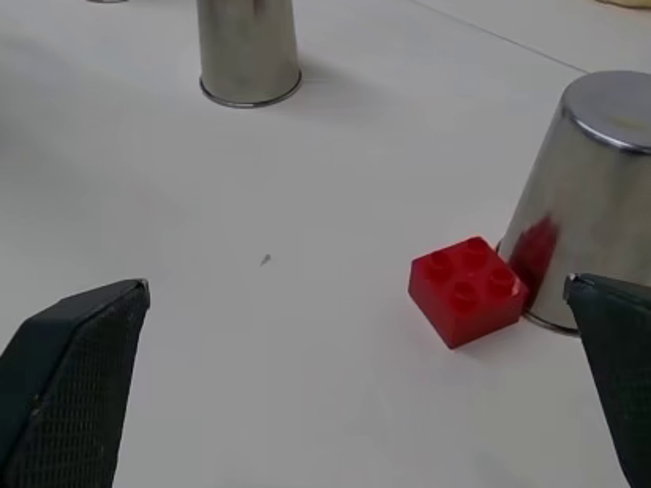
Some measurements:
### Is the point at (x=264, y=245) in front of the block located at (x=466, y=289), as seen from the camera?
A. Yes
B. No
B

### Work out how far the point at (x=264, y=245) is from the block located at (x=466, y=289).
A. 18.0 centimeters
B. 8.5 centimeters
B

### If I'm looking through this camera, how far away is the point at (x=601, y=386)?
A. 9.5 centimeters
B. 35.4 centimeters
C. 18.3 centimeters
A

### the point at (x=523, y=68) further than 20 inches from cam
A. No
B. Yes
A

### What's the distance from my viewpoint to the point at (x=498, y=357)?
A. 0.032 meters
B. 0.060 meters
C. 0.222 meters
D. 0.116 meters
C

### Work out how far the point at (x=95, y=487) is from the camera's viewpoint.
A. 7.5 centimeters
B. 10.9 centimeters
A

